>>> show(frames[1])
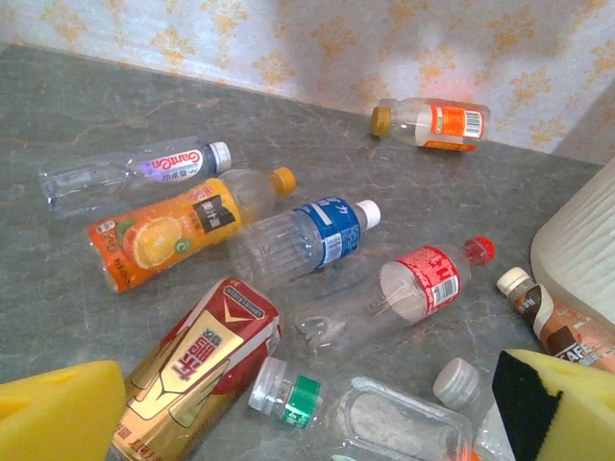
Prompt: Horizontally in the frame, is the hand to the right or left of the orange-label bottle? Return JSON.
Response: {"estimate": "right"}

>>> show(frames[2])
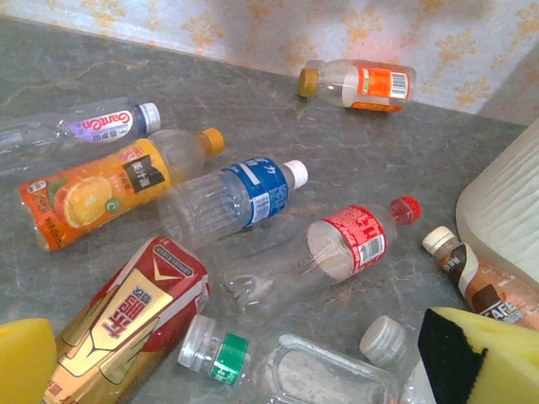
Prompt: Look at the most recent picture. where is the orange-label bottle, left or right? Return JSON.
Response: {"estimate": "left"}

